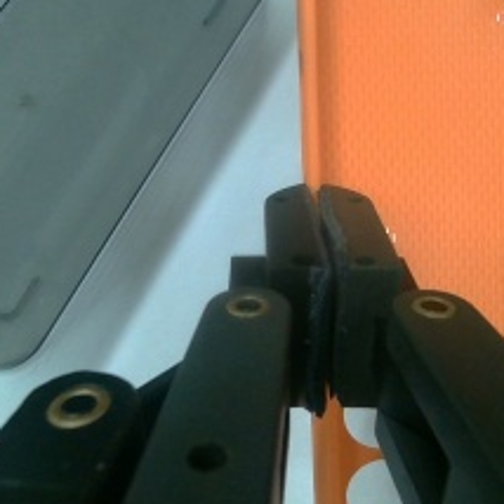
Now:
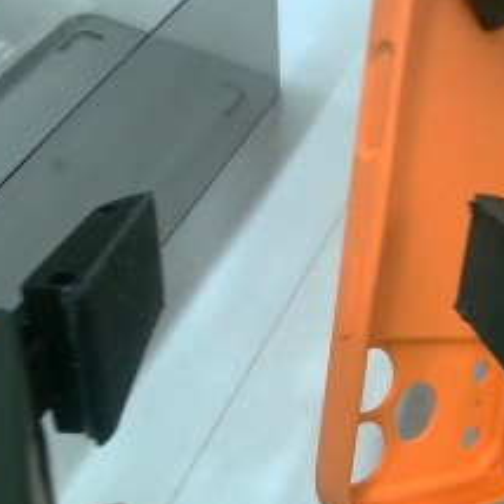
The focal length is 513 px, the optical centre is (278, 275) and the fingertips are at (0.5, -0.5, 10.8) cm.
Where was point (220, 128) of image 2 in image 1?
[199, 41]
